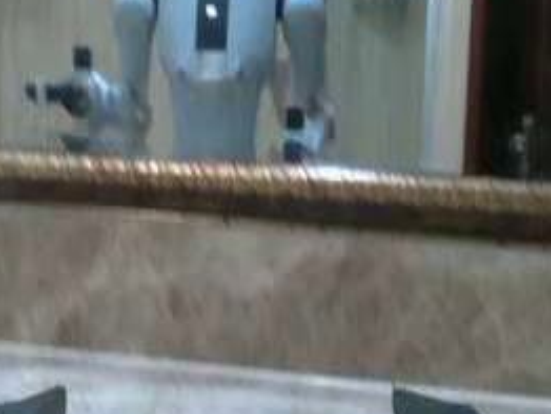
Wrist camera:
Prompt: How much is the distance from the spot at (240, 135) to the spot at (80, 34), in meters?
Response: 1.278 meters.

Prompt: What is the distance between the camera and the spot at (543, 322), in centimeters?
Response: 77.7 centimeters.

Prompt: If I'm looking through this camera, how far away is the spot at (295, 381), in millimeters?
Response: 767 millimeters.

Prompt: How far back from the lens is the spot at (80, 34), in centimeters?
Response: 256.4 centimeters.

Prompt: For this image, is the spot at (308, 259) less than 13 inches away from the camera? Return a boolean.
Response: False

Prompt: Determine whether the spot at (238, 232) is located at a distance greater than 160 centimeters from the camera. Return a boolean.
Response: False

